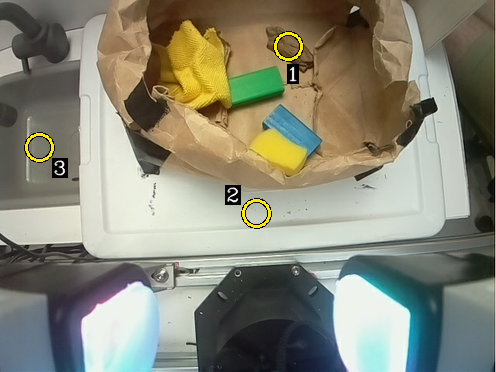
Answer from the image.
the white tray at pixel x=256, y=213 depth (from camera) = 0.284 m.
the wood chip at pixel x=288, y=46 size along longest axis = 0.067 m.
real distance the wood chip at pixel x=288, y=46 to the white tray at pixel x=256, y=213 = 0.191 m.
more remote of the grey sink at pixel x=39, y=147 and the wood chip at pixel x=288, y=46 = The grey sink.
